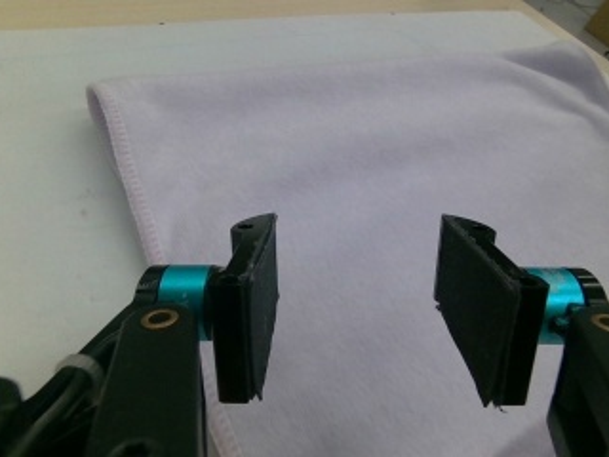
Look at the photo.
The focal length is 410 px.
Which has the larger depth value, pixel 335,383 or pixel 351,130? Pixel 351,130
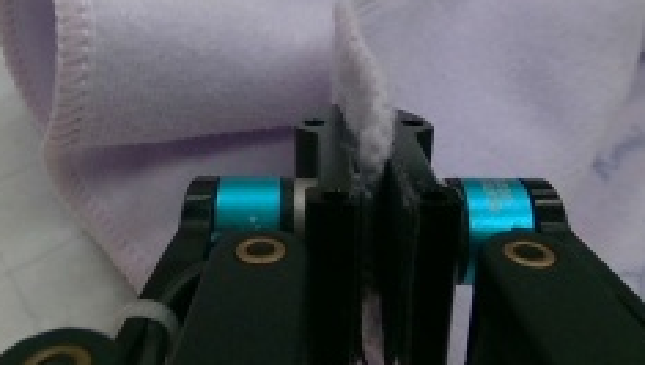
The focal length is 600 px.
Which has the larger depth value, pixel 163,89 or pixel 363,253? Pixel 163,89
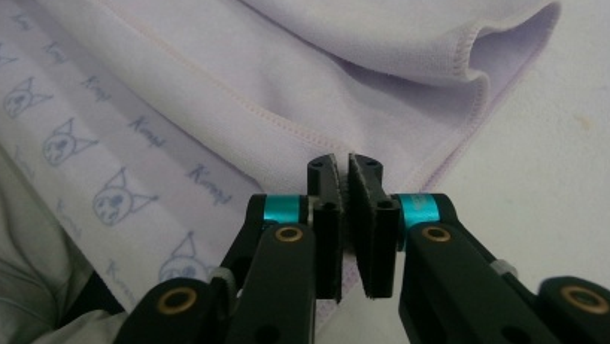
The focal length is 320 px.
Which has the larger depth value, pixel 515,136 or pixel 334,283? Pixel 515,136
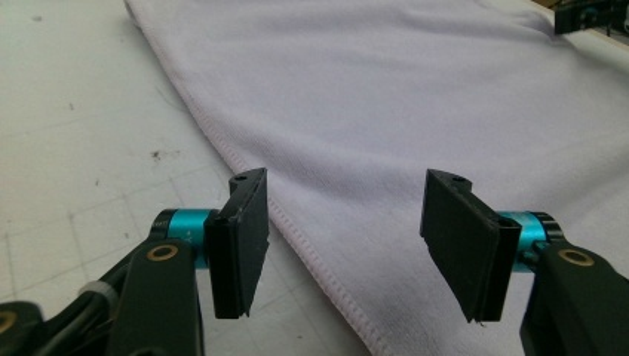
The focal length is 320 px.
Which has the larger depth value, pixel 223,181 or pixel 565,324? Pixel 223,181
